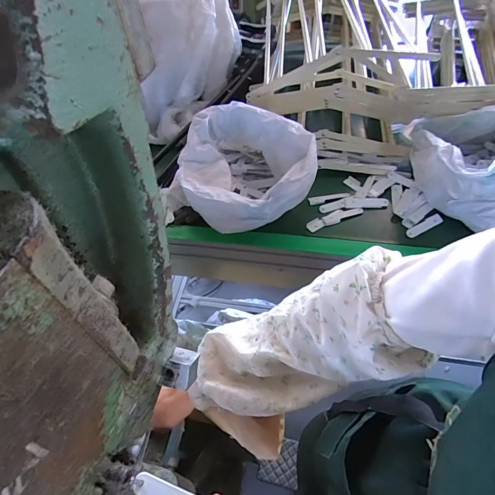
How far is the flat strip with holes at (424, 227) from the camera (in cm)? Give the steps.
Opposite edges: (406, 236), (441, 217)
Real size ≈ 8.7 cm
Size in the image = √((441 - 406)² + (236 - 217)²) = 40 px
Focal length ≈ 340 px
Depth = focal length × real size / size in the image = 340 × 8.7 / 40 = 73.9 cm
